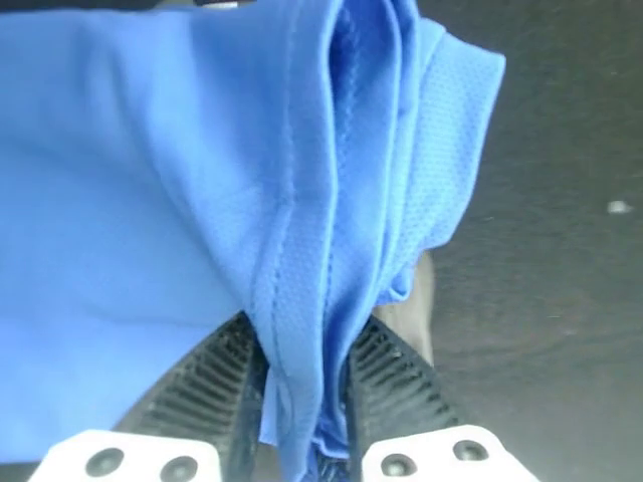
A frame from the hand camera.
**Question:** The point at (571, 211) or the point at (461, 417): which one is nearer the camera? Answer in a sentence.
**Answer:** The point at (461, 417) sits closer.

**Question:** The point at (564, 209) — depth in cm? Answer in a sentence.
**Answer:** The depth is 22.9 cm.

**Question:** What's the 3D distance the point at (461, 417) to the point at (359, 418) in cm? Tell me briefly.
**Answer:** roughly 1.9 cm

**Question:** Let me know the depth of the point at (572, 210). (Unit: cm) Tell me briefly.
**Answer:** Estimated at 23.0 cm.

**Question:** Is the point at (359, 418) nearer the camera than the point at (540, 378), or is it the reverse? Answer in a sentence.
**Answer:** It looks like the point at (359, 418) is nearer.

